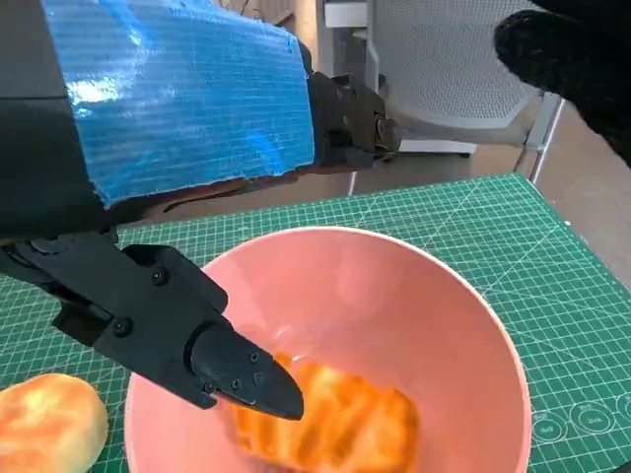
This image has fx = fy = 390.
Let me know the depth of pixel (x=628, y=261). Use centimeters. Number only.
109.3
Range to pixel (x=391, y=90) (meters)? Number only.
0.955
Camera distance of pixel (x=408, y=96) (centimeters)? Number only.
96.5
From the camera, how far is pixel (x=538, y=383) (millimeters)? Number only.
281
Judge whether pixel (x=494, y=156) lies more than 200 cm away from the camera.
No
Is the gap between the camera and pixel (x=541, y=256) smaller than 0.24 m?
No
